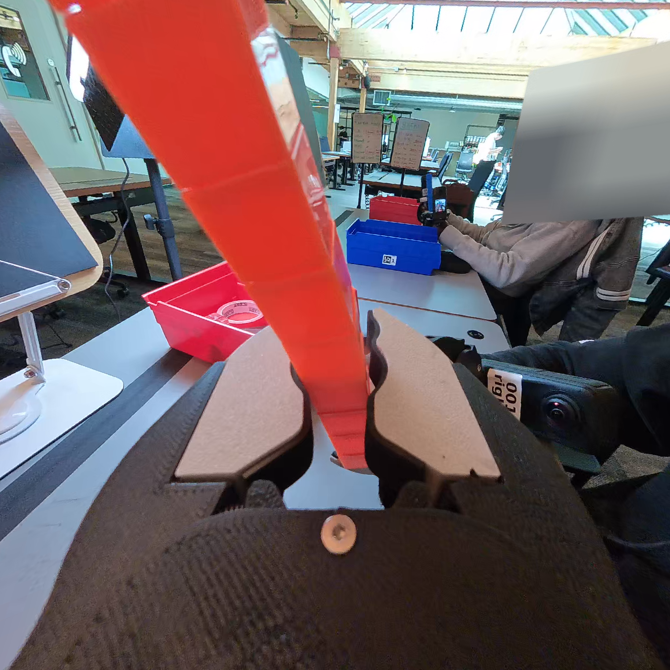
How far off is the spot at pixel (470, 432) from whoever took this picture in centimeters? No need to be exact.
Answer:
Approximately 7 centimetres.
what depth is the spot at pixel (523, 36) at
I need it in centimeters. No need to be exact.
Answer:
Close to 448 centimetres.
The spot at pixel (158, 665) is how far from the camera in centimeters? No need to be exact.
Answer:
Roughly 4 centimetres from the viewpoint.
Judging from the image, how far is the spot at pixel (523, 36) from the spot at pixel (158, 665) in centimeters? No need to be exact.
Answer:
Straight line: 712 centimetres.
what's the real distance the spot at pixel (470, 432) to the spot at pixel (189, 357)
I need it in centimeters. No need to be exact.
Answer:
52 centimetres or so.
Could you figure out which of the spot at pixel (6, 331) and the spot at pixel (253, 326) is farther away?
Answer:
The farther one is the spot at pixel (6, 331).
